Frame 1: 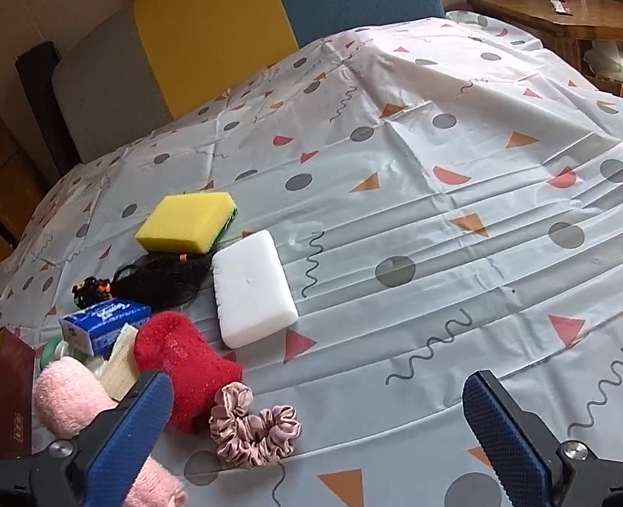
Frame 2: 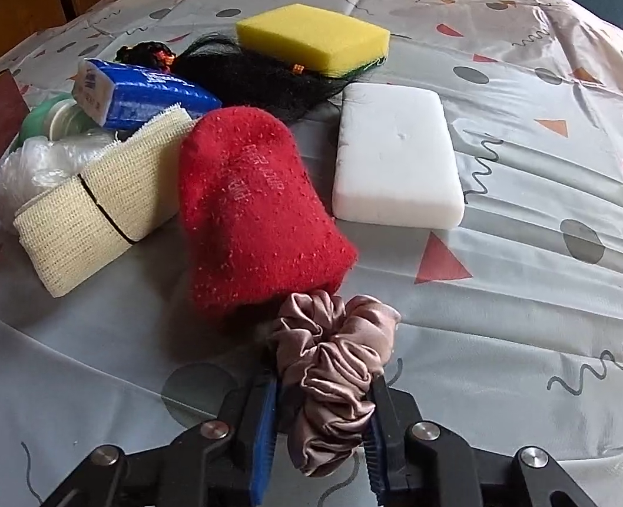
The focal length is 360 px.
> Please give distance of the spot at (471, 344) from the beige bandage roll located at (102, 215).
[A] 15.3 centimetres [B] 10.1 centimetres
[A] 15.3 centimetres
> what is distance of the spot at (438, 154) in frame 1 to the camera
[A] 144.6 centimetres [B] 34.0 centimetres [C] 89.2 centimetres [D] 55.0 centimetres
[B] 34.0 centimetres
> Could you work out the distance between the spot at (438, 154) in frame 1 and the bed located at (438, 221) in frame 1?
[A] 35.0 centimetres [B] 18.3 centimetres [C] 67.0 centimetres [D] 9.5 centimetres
[D] 9.5 centimetres
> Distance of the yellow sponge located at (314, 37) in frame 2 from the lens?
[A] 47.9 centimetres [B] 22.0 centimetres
[B] 22.0 centimetres
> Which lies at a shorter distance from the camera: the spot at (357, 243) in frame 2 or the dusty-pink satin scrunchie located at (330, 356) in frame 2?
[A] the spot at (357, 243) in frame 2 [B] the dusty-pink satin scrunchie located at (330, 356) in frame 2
[B] the dusty-pink satin scrunchie located at (330, 356) in frame 2
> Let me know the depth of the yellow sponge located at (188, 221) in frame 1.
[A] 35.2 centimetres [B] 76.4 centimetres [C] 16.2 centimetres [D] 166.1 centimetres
[A] 35.2 centimetres
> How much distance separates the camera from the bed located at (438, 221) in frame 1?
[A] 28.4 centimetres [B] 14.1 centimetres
[A] 28.4 centimetres
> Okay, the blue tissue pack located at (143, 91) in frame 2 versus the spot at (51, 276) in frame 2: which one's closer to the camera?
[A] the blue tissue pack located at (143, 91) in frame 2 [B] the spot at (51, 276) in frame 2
[B] the spot at (51, 276) in frame 2
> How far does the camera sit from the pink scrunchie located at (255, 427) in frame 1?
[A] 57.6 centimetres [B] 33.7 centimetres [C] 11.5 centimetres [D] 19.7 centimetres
[D] 19.7 centimetres
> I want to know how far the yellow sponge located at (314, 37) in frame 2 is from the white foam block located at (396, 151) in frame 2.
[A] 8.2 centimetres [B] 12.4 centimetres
[B] 12.4 centimetres
